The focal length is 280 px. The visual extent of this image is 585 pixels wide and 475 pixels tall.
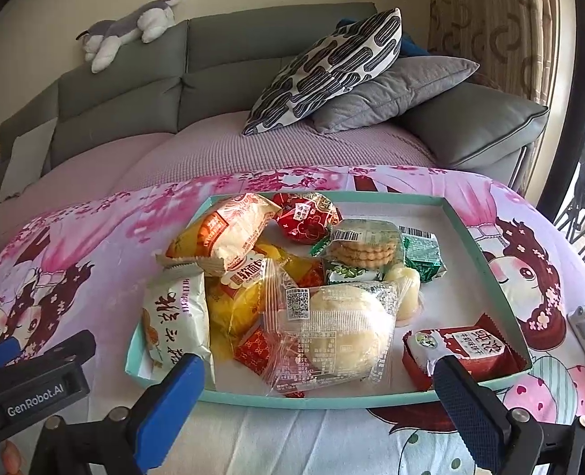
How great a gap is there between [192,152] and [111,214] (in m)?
0.233

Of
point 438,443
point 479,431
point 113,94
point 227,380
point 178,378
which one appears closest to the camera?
point 479,431

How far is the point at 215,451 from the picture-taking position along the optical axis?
0.428 feet

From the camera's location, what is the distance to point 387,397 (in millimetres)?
129

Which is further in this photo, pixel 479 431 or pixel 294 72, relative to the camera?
pixel 294 72

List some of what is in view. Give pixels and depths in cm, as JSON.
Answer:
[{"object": "white packet", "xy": [178, 322], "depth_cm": 16.5}, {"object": "snacks", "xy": [285, 282], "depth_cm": 15.6}, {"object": "teal tray", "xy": [488, 275], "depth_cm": 20.2}]

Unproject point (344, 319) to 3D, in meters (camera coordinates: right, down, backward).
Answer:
(0.028, 0.044, -0.141)

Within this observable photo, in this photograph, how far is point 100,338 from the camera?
204 millimetres

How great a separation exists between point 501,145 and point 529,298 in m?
0.382

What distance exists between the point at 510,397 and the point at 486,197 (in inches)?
12.83

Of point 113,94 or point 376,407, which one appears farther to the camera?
point 113,94

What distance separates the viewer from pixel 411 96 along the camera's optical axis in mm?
507

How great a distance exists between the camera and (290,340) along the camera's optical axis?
0.475 ft

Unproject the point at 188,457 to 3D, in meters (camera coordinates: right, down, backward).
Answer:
(-0.072, 0.137, -0.126)

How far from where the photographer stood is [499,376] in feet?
0.421

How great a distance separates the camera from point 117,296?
246mm

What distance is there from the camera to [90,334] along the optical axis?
145mm

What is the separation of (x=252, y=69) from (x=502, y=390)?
1.096 meters
